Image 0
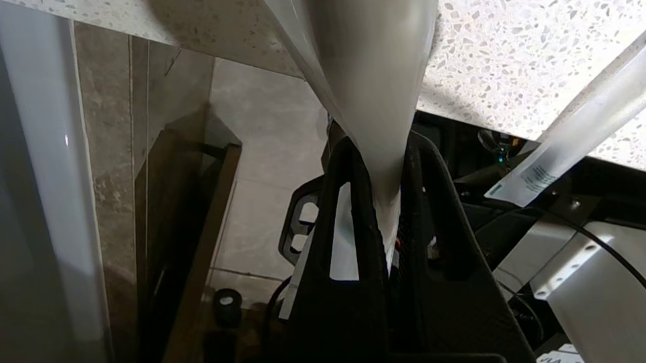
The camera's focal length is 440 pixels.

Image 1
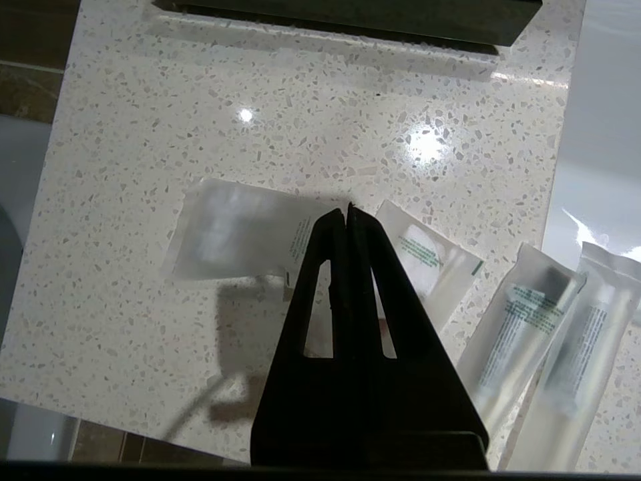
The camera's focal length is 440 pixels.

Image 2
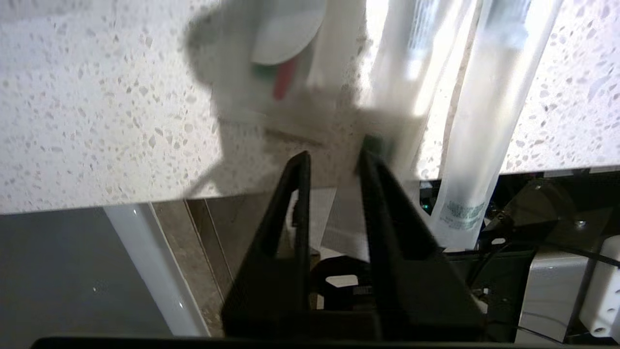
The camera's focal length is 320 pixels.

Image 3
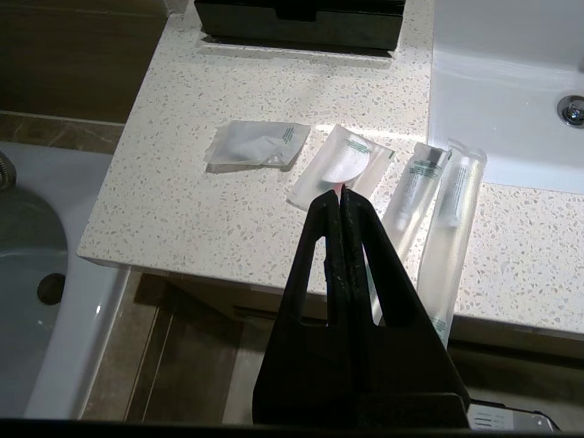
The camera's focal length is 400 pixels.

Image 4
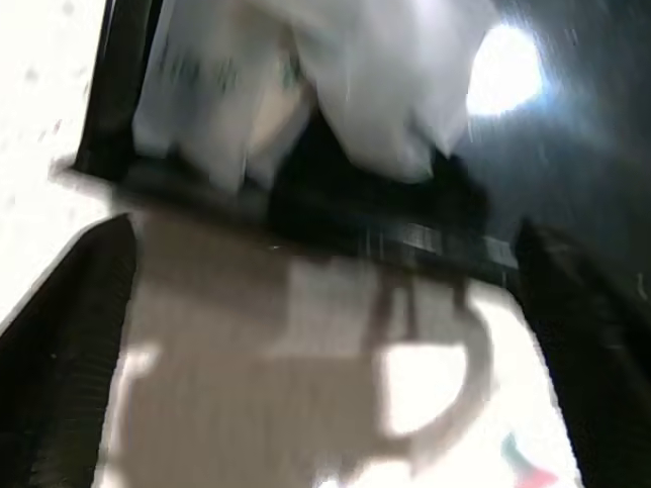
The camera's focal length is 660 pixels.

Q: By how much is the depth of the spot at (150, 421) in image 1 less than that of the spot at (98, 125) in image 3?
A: 0.494 m
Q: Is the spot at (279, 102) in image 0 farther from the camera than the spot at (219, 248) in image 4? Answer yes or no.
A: yes
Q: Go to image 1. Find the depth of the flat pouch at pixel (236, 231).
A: roughly 0.255 m
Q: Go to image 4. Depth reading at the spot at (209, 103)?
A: roughly 0.187 m
